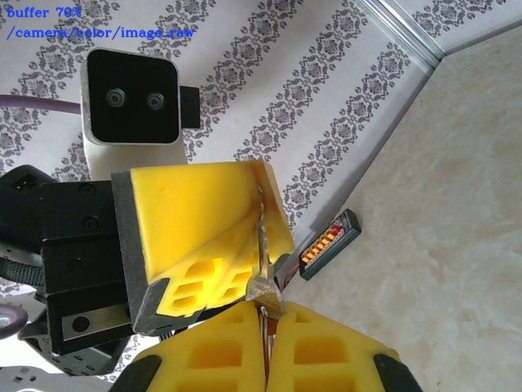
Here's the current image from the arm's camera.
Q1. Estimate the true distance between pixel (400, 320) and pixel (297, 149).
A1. 0.425 meters

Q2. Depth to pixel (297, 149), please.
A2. 0.703 meters

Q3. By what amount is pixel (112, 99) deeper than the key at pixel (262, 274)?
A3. 0.056 meters

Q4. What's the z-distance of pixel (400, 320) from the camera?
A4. 0.371 meters

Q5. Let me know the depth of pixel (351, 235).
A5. 0.553 meters

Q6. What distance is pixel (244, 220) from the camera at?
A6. 0.086 meters

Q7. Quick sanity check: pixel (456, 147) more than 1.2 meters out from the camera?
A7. nope

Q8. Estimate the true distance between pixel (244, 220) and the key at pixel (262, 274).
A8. 0.017 meters

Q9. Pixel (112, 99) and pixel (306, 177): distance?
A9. 0.595 meters

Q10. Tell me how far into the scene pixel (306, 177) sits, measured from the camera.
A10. 0.717 meters

